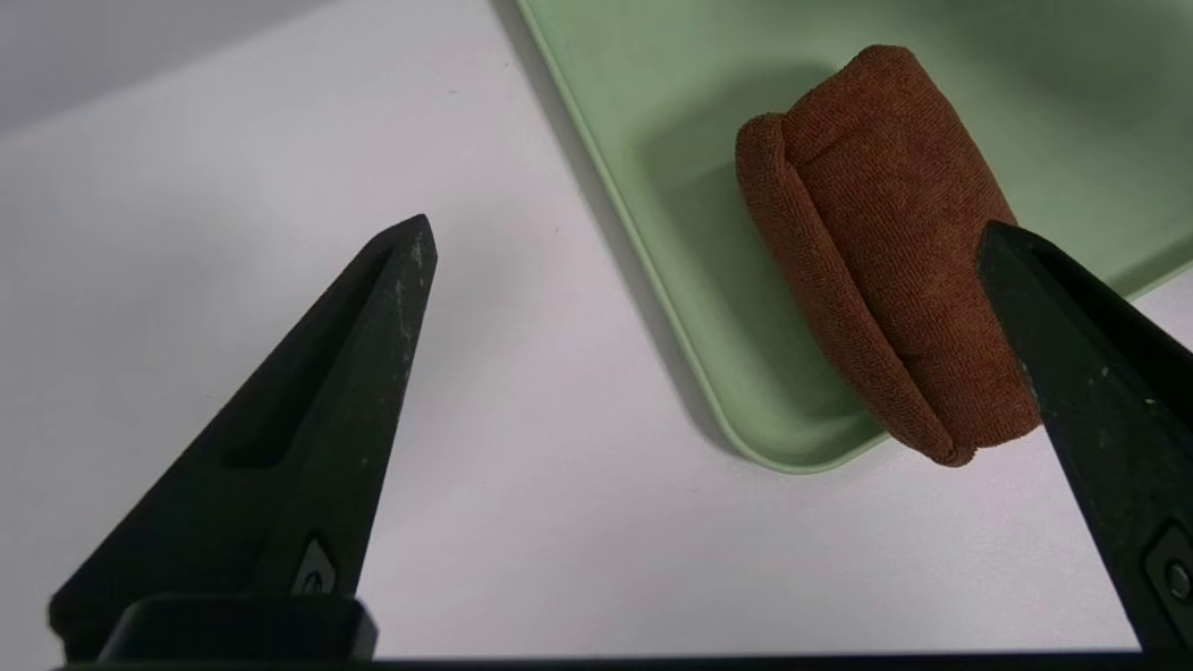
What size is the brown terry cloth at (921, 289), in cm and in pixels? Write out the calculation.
True span ~ 12.0 cm
Edges: (815, 88), (1002, 443)
Apparent span = sqrt((1002 - 815)**2 + (443 - 88)**2) = 401 px
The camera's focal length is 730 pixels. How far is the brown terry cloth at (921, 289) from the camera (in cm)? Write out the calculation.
Depth = focal length * true span / apparent span = 730 * 12.0 / 401 = 21.8 cm
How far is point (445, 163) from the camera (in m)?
0.260
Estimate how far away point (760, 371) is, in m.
0.269
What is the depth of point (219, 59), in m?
0.252
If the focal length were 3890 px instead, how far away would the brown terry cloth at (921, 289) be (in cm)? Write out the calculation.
Depth = focal length * true span / apparent span = 3890 * 12.0 / 401 = 116.4 cm
